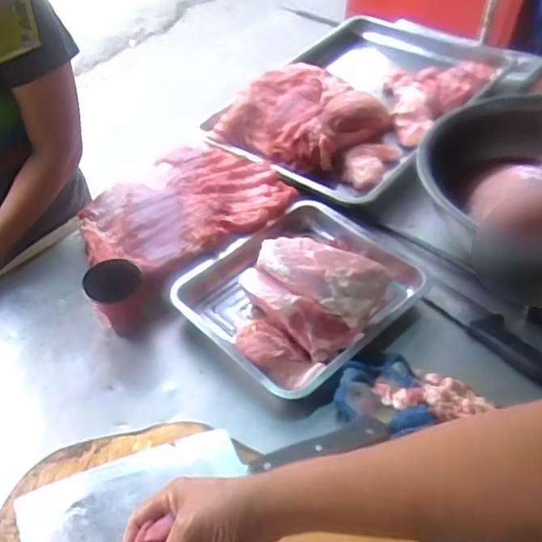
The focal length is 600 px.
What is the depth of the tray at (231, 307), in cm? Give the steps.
Endpoints: (227, 355), (369, 233)
Real size: about 26.5 cm
Size in the image = sqrt((369 - 227)^2 + (355 - 233)^2) = 187 px
Depth = focal length * real size / size in the image = 600 * 26.5 / 187 = 85.0 cm
